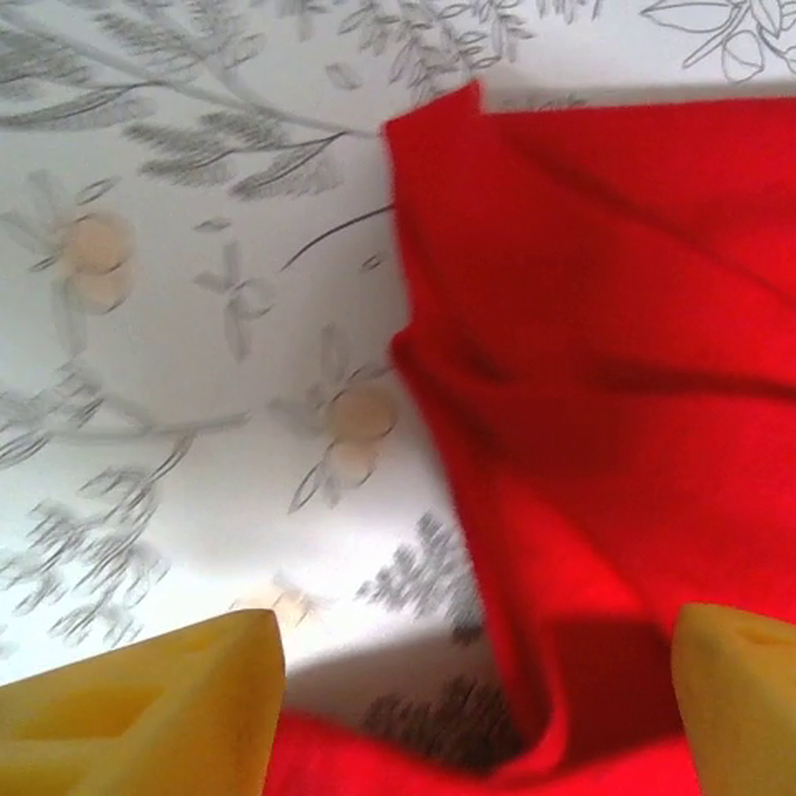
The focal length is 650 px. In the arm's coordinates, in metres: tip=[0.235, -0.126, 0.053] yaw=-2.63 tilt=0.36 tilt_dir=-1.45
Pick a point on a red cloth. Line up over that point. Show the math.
Red cloth: at (694, 352)
Where the gripper would land: (448, 541)
Gap right in the picture ≈ 0.048 m
Gap up in the picture ≈ 0.038 m
Picture right, in the arm's axes = (cos(yaw), sin(yaw)) = (cos(-2.63), sin(-2.63)) = (-0.872, -0.490)
Picture up, in the arm's axes = (-sin(yaw), cos(yaw)) = (0.490, -0.872)
Move = gap right × picture right + gap up × picture up = 0.048 × (-0.872, -0.490) + 0.038 × (0.490, -0.872) = (-0.023, -0.057) m
Goal = tip + move = (0.235, -0.126) + (-0.023, -0.057) = (0.212, -0.183) m
Length of the move = √((-0.023)² + (-0.057)²) = 0.061 m
Lined up before the move (within 0.02 m)? 0.061 ≥ 0.02, so no
